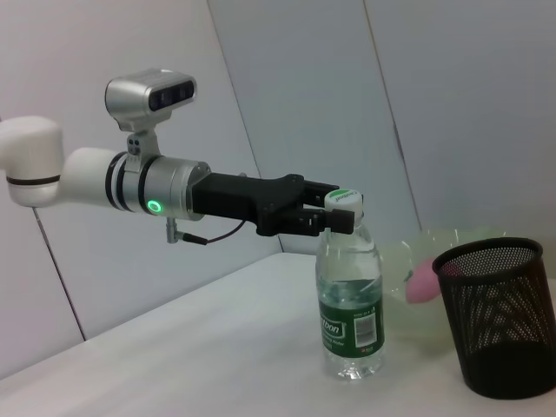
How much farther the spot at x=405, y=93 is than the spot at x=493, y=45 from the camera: 12 centimeters.
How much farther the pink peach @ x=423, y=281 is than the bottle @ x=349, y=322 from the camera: 9 centimeters.
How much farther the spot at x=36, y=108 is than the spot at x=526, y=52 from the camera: 32 centimeters.
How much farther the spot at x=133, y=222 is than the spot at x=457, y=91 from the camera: 32 centimeters.
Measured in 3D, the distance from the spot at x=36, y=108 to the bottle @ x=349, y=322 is 65 centimeters.
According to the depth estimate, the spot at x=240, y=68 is 98 centimeters from the camera.
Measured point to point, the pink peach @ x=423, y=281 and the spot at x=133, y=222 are 56 centimeters apart.
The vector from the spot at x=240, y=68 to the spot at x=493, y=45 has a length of 52 centimeters.
